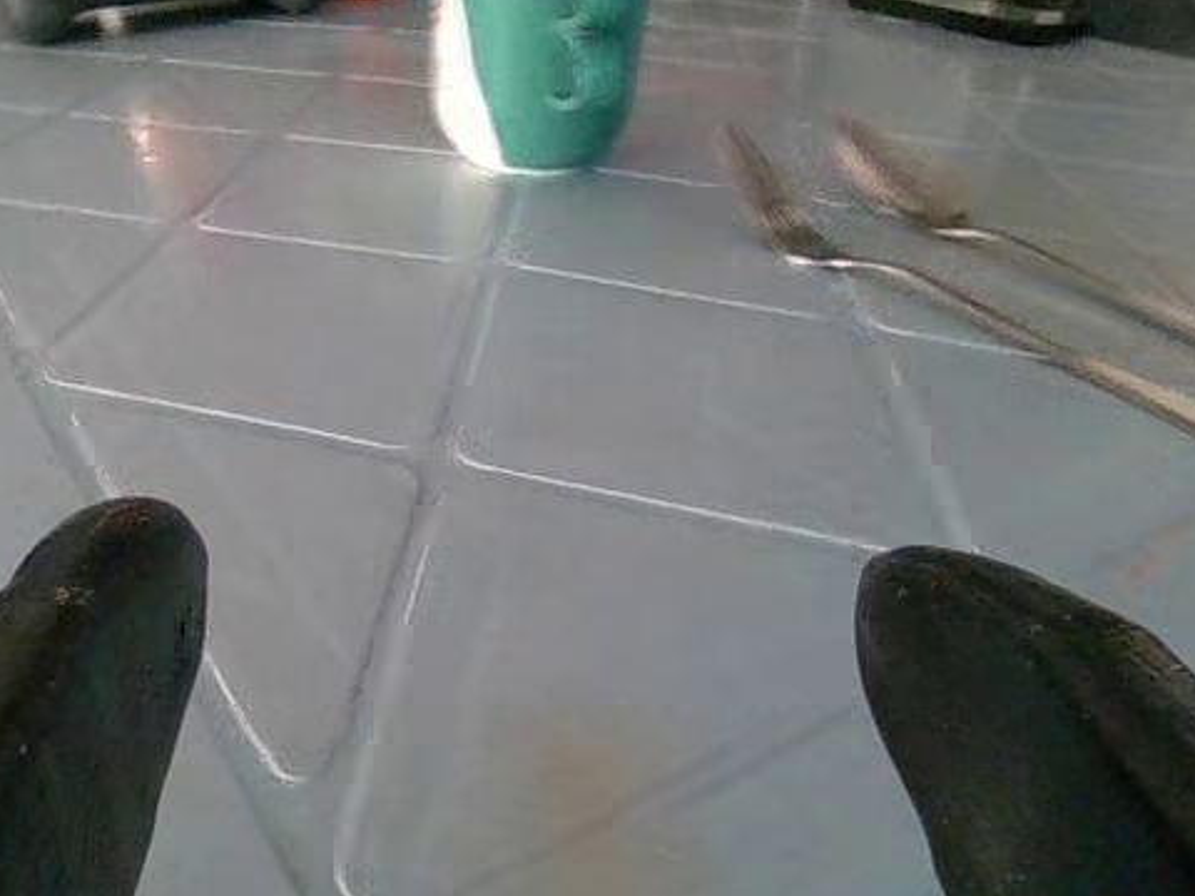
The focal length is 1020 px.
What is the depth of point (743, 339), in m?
0.270
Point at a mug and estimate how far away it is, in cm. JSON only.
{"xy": [538, 33], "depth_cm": 33.7}
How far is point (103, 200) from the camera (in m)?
0.354
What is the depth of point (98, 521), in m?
0.091
